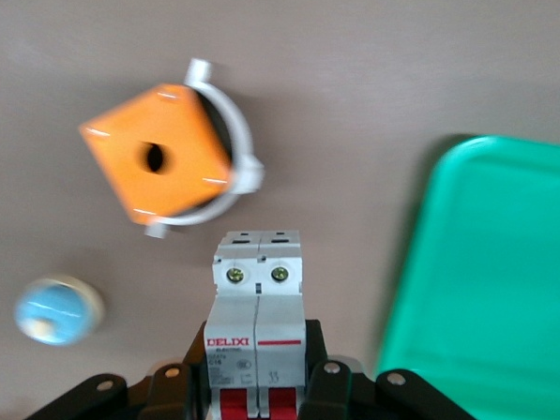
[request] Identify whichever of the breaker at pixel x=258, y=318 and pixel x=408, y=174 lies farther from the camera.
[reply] pixel x=408, y=174
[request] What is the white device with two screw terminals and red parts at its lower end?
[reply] It is a two-pole circuit breaker.
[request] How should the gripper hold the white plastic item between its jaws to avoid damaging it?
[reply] Firmly by its sides, without crushing it.
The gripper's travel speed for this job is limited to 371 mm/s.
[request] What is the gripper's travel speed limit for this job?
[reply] 371 mm/s
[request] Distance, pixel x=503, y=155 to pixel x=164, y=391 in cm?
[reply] 28.3 cm
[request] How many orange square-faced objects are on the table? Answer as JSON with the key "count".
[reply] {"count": 1}
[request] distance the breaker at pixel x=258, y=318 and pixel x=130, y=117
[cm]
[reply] 17.4 cm
